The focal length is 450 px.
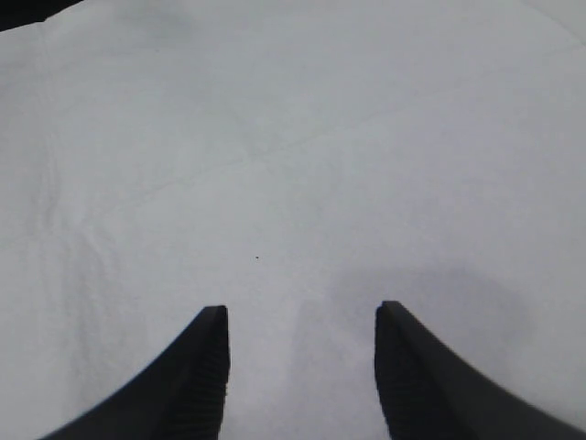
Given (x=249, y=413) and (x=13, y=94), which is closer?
(x=249, y=413)

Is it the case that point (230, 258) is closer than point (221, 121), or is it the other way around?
point (230, 258)

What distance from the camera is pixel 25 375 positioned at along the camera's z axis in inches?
8.53

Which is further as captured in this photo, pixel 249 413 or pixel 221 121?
pixel 221 121

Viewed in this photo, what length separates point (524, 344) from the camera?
19.6 centimetres

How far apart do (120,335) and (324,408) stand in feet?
0.351

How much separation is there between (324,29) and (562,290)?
245mm

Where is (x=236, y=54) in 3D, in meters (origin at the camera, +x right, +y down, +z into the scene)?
(-0.047, -0.114, 0.351)

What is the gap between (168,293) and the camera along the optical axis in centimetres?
23.4

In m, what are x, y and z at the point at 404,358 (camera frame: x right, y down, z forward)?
(0.023, 0.034, 0.095)

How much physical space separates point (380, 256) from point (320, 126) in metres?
0.101

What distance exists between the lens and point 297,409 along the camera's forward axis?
191 mm

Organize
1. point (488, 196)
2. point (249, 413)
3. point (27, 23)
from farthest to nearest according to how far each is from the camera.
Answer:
point (27, 23) > point (488, 196) > point (249, 413)

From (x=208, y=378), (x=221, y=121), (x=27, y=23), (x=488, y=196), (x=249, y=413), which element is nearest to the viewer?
(x=208, y=378)

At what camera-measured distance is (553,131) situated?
10.48 inches

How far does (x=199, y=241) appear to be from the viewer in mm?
248

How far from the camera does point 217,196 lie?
26.5 cm

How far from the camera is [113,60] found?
37.1 centimetres

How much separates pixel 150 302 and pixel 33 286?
7.1 cm

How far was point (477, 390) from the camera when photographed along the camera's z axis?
7.5 cm

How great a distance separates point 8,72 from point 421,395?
0.404 meters

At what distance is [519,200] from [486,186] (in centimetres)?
1.8

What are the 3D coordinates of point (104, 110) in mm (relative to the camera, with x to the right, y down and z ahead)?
(-141, -66, 330)
